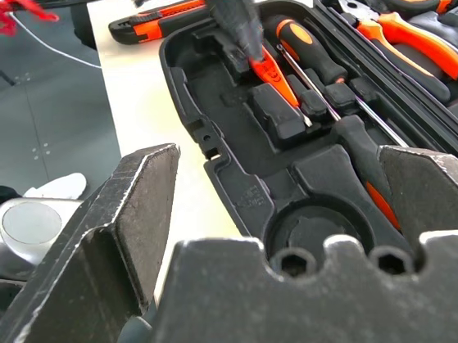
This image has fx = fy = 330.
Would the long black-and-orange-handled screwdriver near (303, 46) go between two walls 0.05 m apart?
Yes

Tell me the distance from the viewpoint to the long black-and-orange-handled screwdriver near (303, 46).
0.255 m

